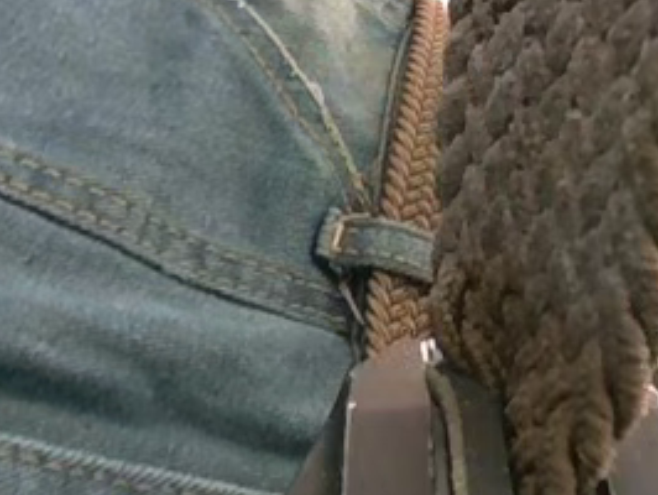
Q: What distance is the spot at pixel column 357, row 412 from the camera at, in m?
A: 0.070
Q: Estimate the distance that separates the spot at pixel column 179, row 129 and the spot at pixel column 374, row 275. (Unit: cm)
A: 5.9
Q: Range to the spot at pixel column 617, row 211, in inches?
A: 2.5
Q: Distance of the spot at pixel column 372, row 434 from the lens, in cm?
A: 6.8
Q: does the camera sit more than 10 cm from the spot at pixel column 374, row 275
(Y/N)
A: Y
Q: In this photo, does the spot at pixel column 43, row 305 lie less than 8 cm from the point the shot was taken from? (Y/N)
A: N
